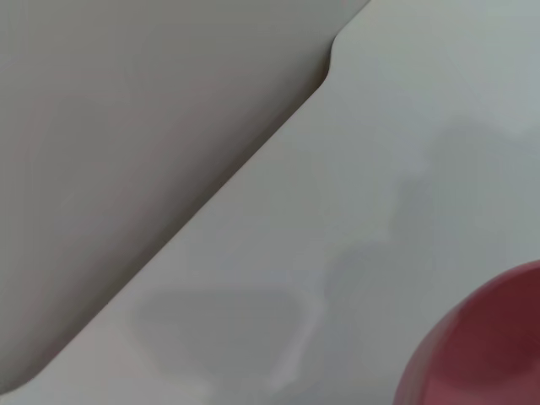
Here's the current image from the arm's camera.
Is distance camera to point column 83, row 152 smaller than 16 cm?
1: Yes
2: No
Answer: 2: No
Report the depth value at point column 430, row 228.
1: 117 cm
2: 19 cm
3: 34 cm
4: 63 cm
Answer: 3: 34 cm
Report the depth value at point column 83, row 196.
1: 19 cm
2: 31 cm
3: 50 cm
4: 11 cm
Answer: 2: 31 cm
